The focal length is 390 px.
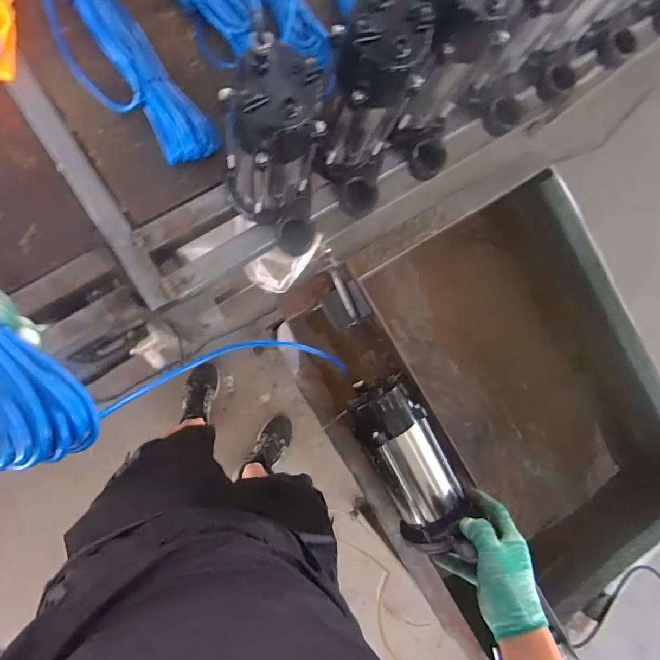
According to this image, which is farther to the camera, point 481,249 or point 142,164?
point 481,249

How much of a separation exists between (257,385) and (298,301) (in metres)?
0.797

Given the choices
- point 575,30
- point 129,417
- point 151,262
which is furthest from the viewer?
point 129,417

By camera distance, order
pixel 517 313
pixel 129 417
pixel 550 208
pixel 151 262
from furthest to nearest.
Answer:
pixel 129 417
pixel 517 313
pixel 550 208
pixel 151 262

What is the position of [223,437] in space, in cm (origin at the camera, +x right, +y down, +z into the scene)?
(-37.2, 37.5, 132.0)

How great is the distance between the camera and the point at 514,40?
0.583 metres

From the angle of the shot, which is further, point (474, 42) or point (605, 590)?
point (605, 590)

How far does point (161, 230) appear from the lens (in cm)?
56.4

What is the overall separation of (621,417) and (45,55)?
46.51 inches

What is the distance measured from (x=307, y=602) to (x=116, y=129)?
0.644 metres

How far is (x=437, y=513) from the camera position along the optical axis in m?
0.554

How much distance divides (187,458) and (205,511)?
0.181m

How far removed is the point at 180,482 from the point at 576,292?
2.655 feet

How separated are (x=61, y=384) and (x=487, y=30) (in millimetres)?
564

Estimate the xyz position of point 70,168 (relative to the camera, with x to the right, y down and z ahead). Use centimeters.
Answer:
(-36.9, -22.6, 55.4)

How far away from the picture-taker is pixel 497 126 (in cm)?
68.2

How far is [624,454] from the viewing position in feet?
2.792

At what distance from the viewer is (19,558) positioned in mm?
1028

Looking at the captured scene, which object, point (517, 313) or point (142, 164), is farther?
point (517, 313)

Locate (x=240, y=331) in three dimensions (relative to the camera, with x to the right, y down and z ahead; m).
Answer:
(-0.316, 0.012, 1.360)

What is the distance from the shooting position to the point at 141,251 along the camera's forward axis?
0.565 meters

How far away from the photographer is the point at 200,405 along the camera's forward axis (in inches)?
48.39

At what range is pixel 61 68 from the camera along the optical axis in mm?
556
